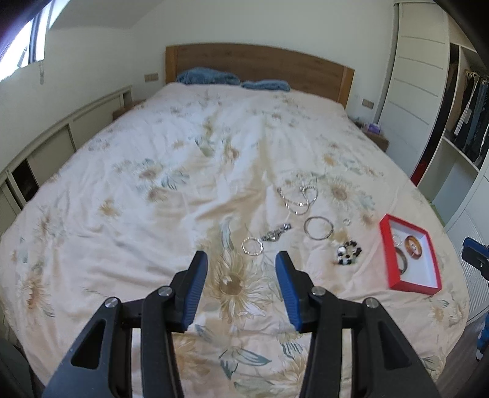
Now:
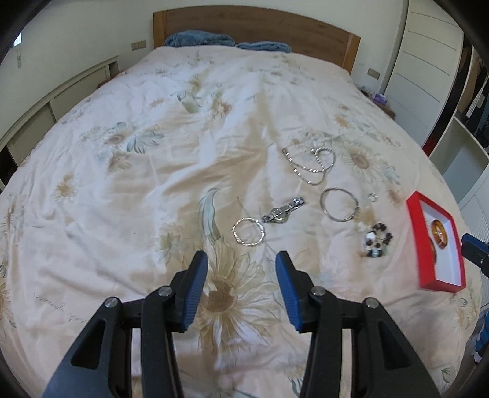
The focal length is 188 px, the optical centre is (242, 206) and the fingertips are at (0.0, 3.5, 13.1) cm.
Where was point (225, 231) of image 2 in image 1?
[237, 245]
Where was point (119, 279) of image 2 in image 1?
[167, 272]
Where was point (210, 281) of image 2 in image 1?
[227, 275]
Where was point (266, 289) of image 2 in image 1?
[264, 281]
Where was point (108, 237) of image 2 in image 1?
[154, 246]
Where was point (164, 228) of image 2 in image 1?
[198, 241]
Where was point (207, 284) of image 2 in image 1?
[225, 277]
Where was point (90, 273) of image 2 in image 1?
[140, 270]
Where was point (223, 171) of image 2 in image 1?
[235, 206]
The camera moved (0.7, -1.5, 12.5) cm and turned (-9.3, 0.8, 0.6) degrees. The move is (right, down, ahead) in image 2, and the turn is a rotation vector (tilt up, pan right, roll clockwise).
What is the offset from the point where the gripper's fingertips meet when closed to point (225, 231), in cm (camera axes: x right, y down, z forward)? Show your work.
Match in image 1: (237, 245)
Lens distortion: small
Corrected for the turn = (237, 245) rotated by (9.3, -0.8, -0.6) degrees = (235, 214)
Parallax in y = 214 - 231 = -17 px
Pixels from centre = 214 - 206 = 8 px
Depth = (focal length × move down - pixels from centre × move ahead) / parallax = (188 × (-1.5) - 8 × 12.5) / (-17) = (-282 - 100) / (-17) = -382 / (-17) = 22.5 cm
Right of the camera = (x - centre x) × depth / focal length = (225 - 242) × 22.5 / 188 = -2.0 cm
Down from the camera = (y - centre y) × depth / focal length = (231 - 206) × 22.5 / 188 = 3.0 cm
Offset = (right, down, depth) - fingertips = (-2.0, 3.0, 22.5) - (0.0, 3.5, 13.1) = (-2.0, -0.5, 9.4) cm
Would closing now pinch that exact spot? no
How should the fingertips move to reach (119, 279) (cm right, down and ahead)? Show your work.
Match in image 1: (167, 272)
Lens distortion: too large to triangulate
Estimated depth ≈ 15.4 cm
Right of the camera ≈ -12.7 cm
Down from the camera ≈ 7.5 cm
Offset = (right, down, depth) - fingertips = (-12.7, 7.5, 15.4) - (0.0, 3.5, 13.1) = (-12.7, 4.0, 2.3) cm
Would closing now pinch that exact spot? no
